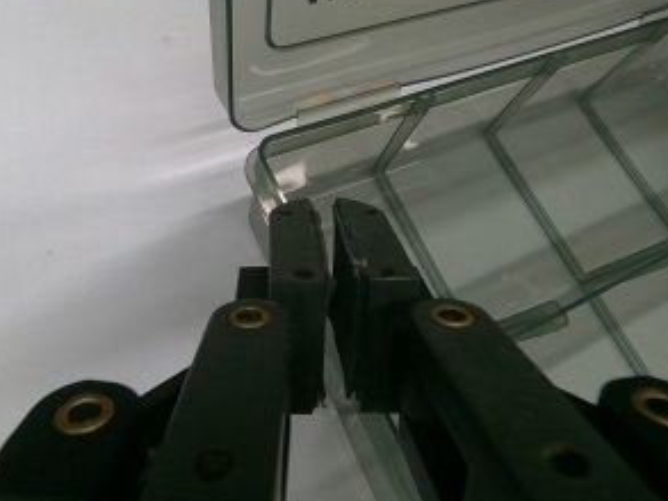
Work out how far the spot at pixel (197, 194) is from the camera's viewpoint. Approximately 154 mm.
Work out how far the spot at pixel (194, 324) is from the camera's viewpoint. Approximately 140 mm.
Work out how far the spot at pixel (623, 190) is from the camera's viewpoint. Approximately 196 mm.
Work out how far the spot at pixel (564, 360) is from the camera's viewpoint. Approximately 163 mm.
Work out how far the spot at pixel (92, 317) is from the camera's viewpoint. Approximately 133 mm.
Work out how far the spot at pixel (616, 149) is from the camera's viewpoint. Approximately 202 mm.
